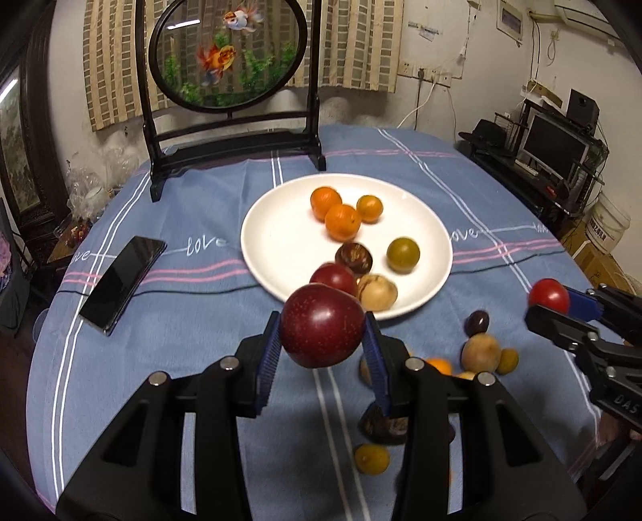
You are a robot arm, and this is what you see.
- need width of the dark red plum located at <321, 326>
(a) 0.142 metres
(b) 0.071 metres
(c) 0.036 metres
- (c) 0.036 metres
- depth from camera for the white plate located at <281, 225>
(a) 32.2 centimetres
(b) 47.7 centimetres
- (a) 32.2 centimetres
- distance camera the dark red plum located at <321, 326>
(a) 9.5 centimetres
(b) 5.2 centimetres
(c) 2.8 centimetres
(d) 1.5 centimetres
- (a) 9.5 centimetres
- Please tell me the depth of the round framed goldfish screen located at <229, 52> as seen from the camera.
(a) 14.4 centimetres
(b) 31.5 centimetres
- (b) 31.5 centimetres
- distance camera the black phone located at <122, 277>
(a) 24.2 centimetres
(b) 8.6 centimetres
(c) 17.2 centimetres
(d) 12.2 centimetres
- (a) 24.2 centimetres
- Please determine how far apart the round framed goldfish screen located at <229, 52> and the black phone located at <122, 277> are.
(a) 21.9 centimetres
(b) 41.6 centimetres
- (b) 41.6 centimetres
